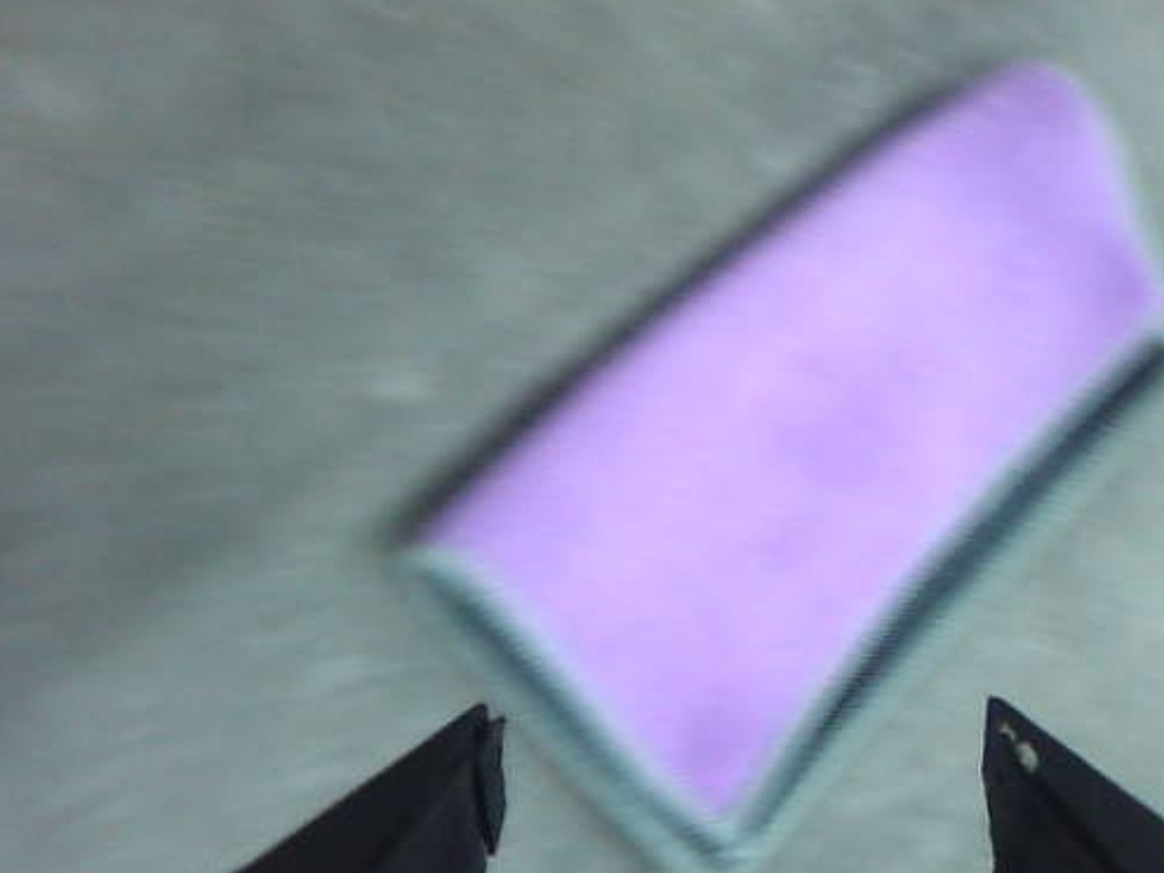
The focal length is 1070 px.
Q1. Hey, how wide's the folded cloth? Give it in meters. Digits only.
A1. 0.124

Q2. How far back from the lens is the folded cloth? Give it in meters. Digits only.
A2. 0.290

